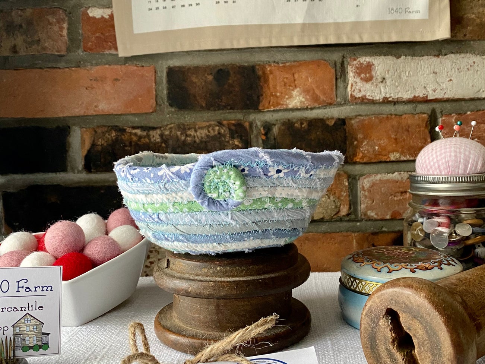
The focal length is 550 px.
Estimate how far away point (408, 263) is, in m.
0.61
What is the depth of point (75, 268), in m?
0.64
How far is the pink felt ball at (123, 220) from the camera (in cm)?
75.2
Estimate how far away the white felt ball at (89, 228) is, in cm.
73.1
